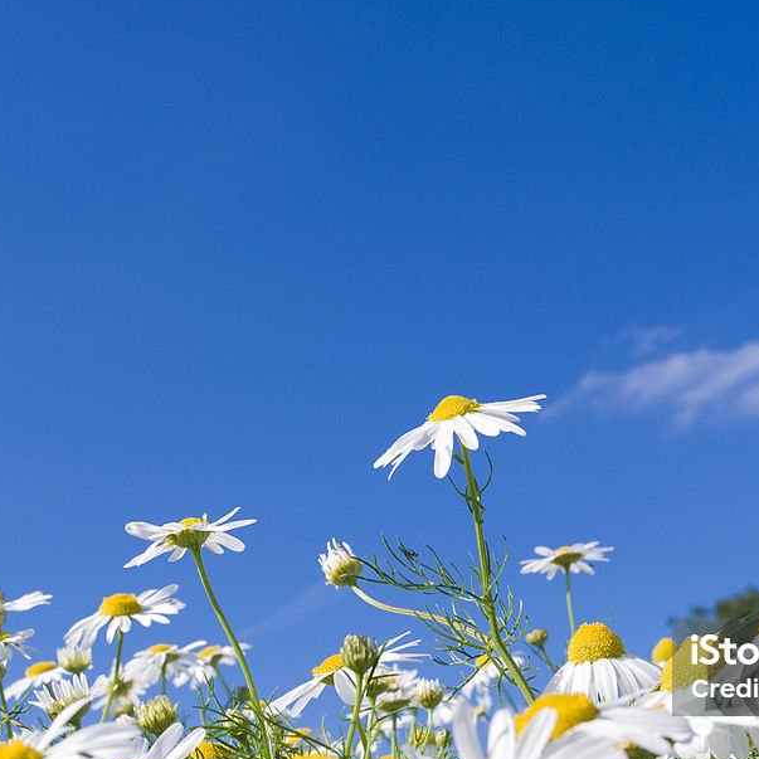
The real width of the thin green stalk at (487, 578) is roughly 2 mm.
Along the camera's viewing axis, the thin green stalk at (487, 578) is 344 mm out.
